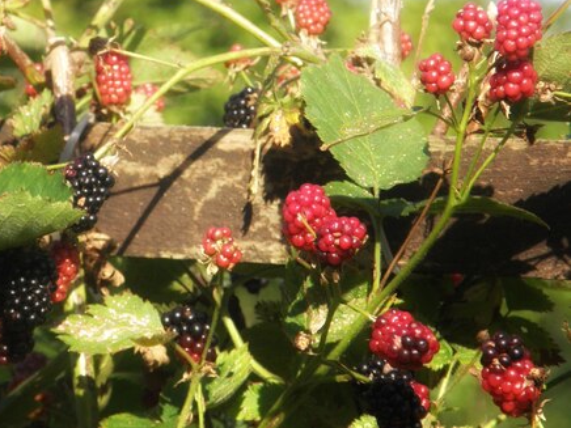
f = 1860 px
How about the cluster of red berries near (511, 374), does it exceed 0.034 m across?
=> no
